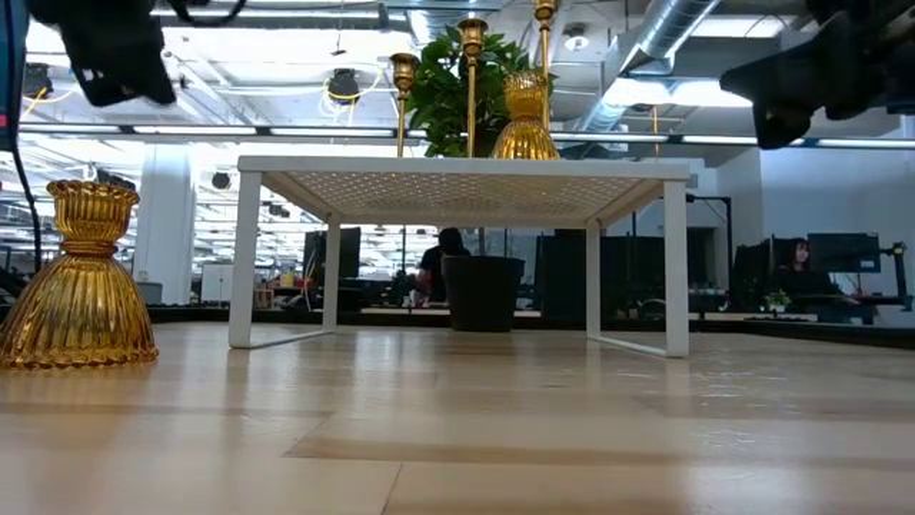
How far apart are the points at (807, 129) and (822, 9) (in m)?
0.093
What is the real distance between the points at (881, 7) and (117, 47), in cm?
54.8
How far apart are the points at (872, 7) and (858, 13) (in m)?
0.012
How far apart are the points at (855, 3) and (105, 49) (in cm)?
55.9
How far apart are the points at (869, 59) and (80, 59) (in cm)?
55.6
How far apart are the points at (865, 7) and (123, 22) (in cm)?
50.0
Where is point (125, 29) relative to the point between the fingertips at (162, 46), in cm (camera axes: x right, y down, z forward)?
-1.8, -0.7, -0.7
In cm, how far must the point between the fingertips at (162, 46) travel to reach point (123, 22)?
2.1
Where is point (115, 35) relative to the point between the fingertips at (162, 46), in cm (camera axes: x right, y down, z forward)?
-2.8, -0.6, -0.1
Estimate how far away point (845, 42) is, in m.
0.318
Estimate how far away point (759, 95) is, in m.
0.355
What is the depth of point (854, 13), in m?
0.350
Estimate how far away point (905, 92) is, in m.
0.334
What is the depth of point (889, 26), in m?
0.299
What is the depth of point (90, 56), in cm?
34.6
